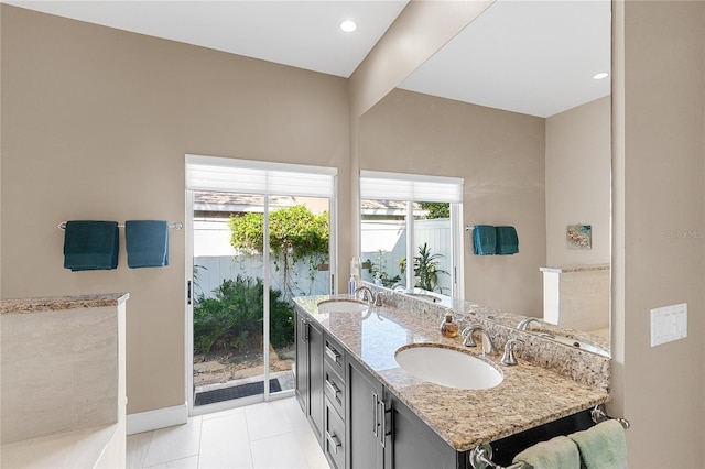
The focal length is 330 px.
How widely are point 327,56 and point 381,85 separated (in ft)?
2.00

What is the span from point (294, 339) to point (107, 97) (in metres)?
2.37

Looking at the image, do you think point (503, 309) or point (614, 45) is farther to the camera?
point (503, 309)

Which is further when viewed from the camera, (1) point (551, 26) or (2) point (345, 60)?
(2) point (345, 60)

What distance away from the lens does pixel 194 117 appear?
8.60 feet

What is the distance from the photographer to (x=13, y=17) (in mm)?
2174

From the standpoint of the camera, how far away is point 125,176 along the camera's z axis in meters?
2.42

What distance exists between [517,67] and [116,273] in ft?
9.27

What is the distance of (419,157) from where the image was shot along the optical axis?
2.14m

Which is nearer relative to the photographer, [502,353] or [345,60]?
[502,353]

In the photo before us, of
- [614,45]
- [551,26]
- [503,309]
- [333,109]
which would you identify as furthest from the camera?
[333,109]

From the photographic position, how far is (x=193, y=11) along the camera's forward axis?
2.25 m

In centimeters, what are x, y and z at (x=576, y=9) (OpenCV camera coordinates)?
(82, -82, 121)

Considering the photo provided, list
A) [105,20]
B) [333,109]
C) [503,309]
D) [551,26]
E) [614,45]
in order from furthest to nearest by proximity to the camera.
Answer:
[333,109], [105,20], [503,309], [551,26], [614,45]

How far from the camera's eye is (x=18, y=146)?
2.17 m

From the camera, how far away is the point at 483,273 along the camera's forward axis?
5.55ft

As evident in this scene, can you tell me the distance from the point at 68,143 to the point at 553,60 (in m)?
2.93

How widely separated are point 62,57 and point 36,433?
2334 millimetres

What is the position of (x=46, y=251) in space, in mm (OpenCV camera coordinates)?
(-2061, 115, 2227)

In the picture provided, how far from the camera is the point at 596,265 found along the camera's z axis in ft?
3.88

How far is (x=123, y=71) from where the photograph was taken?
2434 mm

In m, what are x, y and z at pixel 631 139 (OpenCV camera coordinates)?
(0.92, -0.31, 1.08)

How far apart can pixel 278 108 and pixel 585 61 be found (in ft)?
7.59
